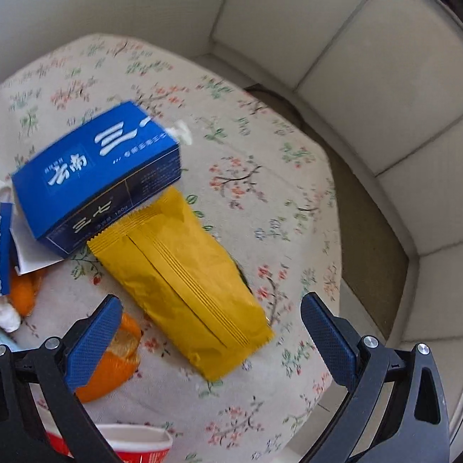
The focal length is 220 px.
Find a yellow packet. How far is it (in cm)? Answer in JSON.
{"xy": [177, 272], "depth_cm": 13.3}
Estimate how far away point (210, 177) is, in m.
0.176
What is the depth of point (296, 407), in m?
0.146
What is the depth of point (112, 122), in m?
0.122
